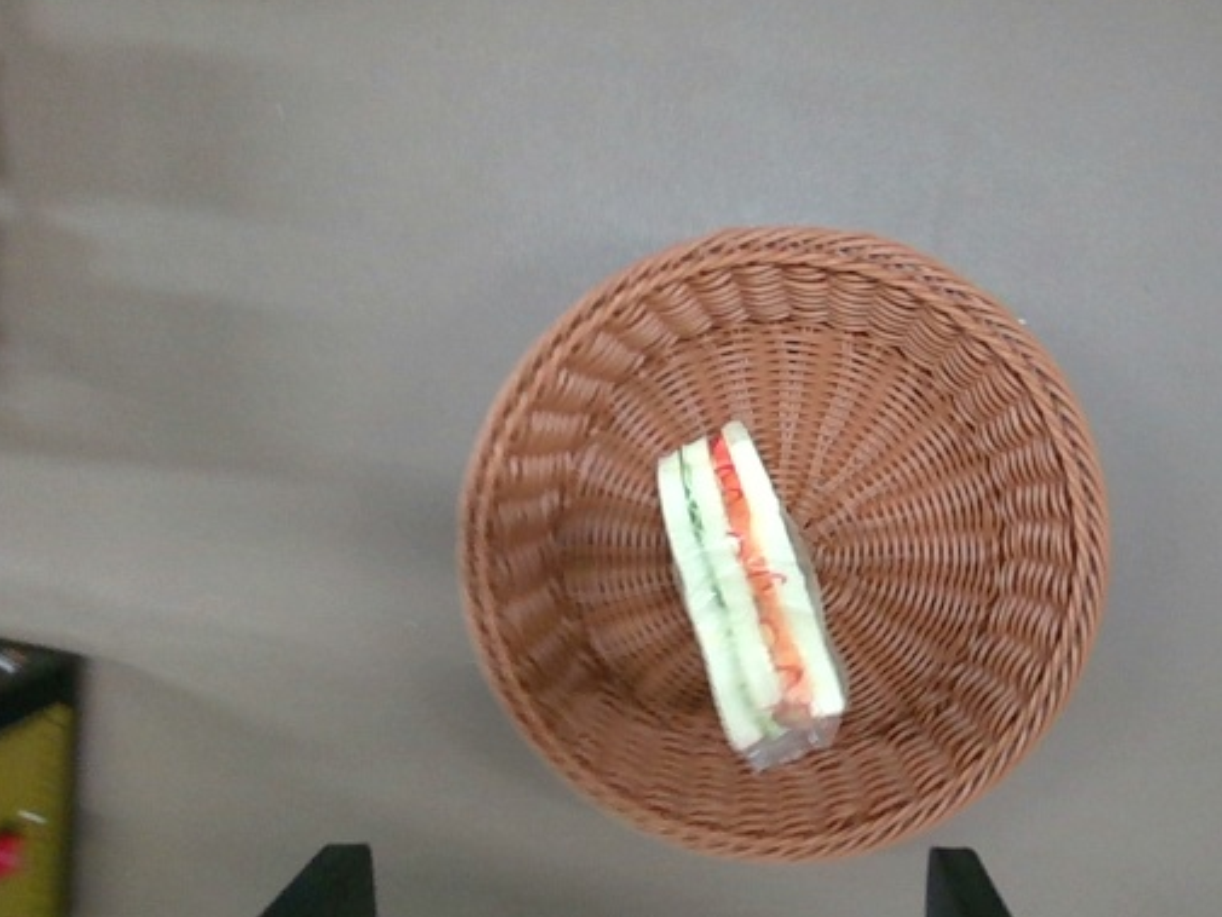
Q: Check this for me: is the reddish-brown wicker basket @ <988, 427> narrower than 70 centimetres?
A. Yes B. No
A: A
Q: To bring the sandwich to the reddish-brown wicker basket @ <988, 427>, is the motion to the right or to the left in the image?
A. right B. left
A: A
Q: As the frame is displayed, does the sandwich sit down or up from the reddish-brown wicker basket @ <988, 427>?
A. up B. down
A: B
